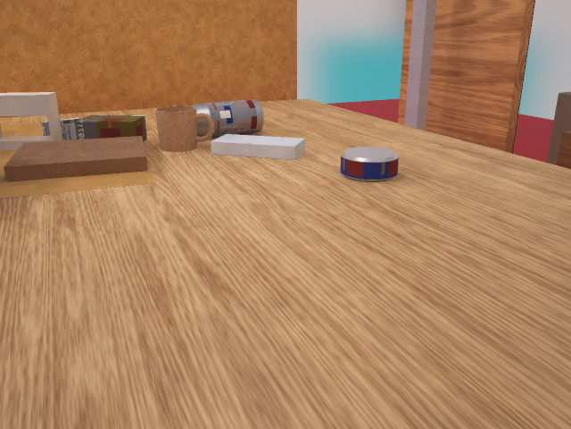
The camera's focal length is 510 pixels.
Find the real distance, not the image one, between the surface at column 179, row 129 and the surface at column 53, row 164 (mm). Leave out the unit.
230

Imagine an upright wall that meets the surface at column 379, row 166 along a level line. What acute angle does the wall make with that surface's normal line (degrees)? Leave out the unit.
89

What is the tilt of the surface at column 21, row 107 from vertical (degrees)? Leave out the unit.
0

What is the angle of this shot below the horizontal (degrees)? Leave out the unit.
20

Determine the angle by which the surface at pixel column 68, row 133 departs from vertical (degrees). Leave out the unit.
0

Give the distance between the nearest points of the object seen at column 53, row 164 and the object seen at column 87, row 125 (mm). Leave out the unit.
11

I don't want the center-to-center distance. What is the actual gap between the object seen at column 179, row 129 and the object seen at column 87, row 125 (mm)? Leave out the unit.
45

